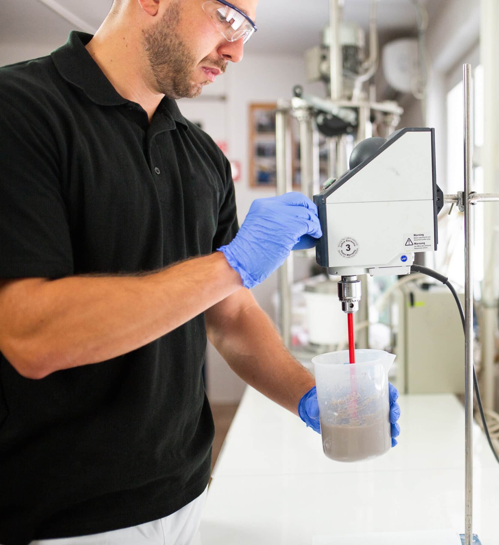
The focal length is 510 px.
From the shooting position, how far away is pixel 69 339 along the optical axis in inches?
27.5

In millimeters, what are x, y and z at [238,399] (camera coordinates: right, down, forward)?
(-98, 1165, 4645)

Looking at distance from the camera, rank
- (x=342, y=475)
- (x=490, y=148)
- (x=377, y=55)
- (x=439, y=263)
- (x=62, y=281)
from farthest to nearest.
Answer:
(x=377, y=55) > (x=439, y=263) > (x=490, y=148) > (x=342, y=475) > (x=62, y=281)

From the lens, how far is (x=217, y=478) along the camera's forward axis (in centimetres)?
143

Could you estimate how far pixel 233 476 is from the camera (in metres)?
1.45

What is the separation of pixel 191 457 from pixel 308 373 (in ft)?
1.00

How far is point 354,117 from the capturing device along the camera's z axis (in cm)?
236

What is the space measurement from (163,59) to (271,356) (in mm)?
660

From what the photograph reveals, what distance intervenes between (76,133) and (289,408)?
27.8 inches

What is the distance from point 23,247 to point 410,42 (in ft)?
12.8

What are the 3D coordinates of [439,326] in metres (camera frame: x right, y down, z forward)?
(0.85, 0.24, 2.26)

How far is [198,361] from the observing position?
3.51 ft

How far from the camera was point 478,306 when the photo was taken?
2.35 metres

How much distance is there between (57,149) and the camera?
809 mm

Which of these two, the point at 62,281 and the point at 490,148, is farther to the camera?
the point at 490,148

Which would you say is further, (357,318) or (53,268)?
(357,318)

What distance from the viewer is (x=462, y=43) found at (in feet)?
10.2

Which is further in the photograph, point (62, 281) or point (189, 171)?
point (189, 171)

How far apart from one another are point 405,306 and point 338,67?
129 centimetres

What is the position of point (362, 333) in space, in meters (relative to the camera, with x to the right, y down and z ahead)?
(0.56, 0.30, 2.49)

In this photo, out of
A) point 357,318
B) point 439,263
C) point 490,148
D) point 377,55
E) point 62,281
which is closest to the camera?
point 62,281

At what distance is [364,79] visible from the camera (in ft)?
10.5

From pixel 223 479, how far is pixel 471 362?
2.76 feet
